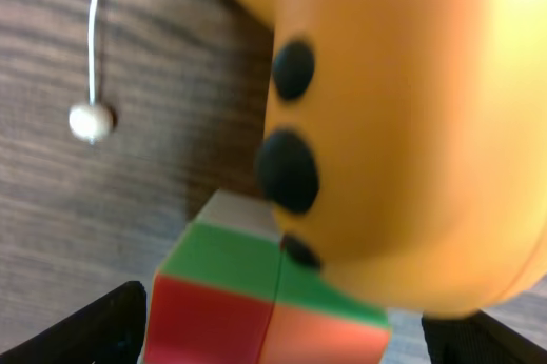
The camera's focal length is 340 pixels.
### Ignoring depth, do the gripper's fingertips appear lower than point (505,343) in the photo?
No.

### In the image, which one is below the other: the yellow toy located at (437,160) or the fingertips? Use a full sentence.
In the image, the fingertips are below the yellow toy located at (437,160).

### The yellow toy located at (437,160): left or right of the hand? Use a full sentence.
The yellow toy located at (437,160) lies to the gripper's right.

